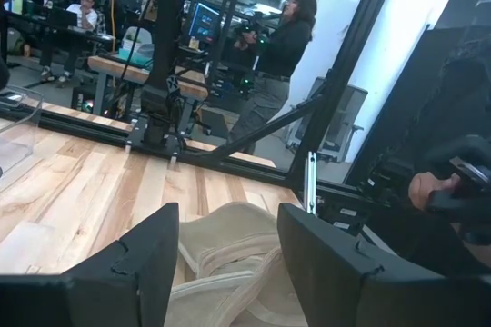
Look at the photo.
To point straight at the tan hats near (228, 226), the robot's hand shifts in its camera picture down.
To be level with the tan hats near (228, 226), the gripper must still advance 305 millimetres.
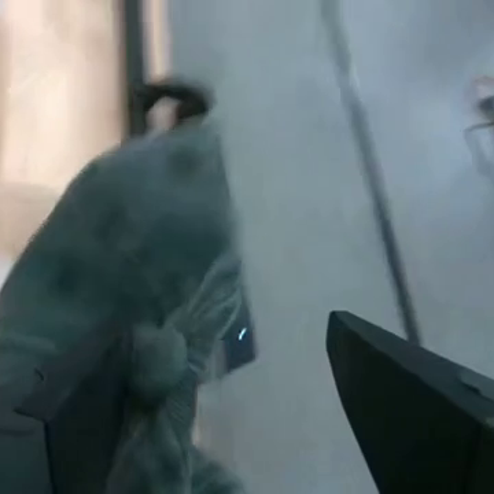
To point straight at the black frame rail near (136, 55), the robot's hand shifts in its camera picture up.
To be level with the black frame rail near (136, 55), the gripper must still advance 337 millimetres.
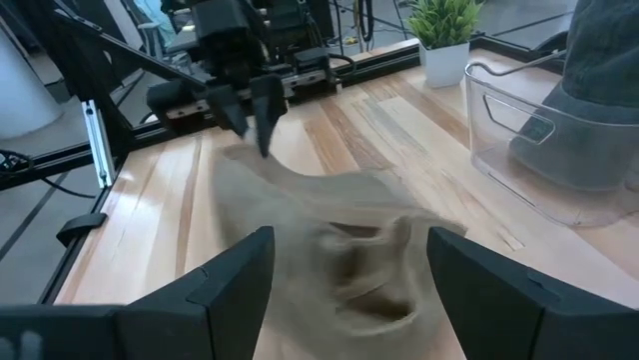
To point straight at the cap near (339, 240), the robot's hand shifts in its camera picture down.
To be level with the cap near (339, 240), the gripper must still advance 118 millimetres.
